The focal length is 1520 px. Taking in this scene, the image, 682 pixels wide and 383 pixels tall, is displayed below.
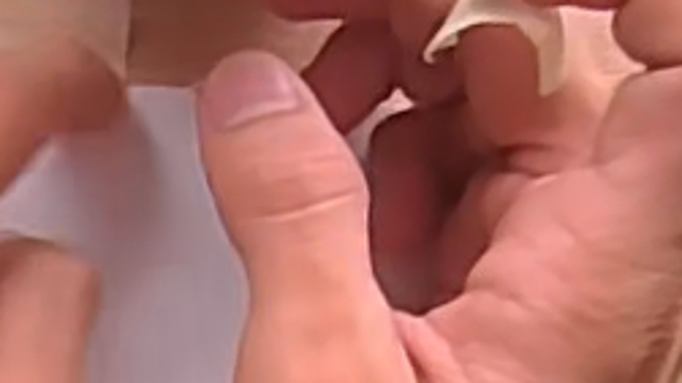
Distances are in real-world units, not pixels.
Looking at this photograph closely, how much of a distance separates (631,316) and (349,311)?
37mm

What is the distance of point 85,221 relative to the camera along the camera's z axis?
0.257 metres

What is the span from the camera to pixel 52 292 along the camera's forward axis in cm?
22.1

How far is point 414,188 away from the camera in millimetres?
263

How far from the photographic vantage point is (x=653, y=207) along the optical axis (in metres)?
0.205

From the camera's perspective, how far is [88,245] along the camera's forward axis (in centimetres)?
25.8

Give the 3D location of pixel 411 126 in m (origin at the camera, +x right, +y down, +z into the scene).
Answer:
(0.012, -0.011, 0.263)

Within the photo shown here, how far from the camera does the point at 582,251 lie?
0.677 feet

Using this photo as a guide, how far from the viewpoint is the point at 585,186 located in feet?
0.686

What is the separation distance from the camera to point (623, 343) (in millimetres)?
208

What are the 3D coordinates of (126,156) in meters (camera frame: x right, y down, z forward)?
(-0.037, -0.006, 0.258)

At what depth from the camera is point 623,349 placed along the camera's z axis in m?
0.208

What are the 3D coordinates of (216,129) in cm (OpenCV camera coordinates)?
(-1.8, -0.9, 22.4)
